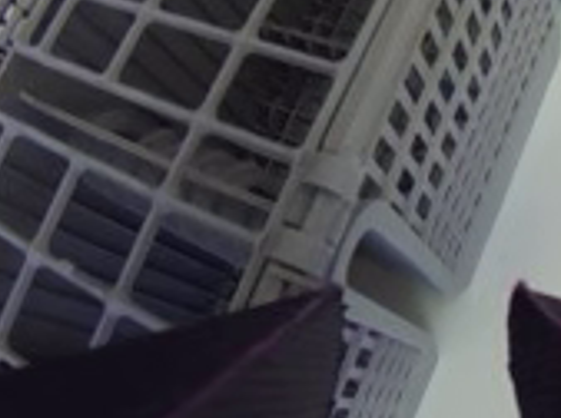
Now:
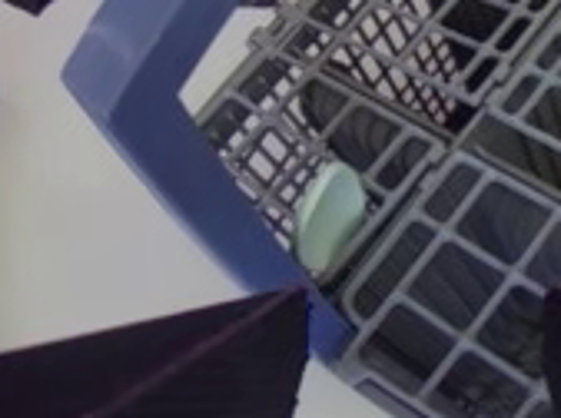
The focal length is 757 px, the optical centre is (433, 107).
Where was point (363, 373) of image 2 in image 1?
out of view
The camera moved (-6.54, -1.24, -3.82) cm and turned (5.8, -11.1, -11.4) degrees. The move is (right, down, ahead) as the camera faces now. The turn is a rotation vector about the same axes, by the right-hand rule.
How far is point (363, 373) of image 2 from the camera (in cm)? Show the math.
Same point in image 1: out of view, so can't triangulate
Depth: about 15.4 cm
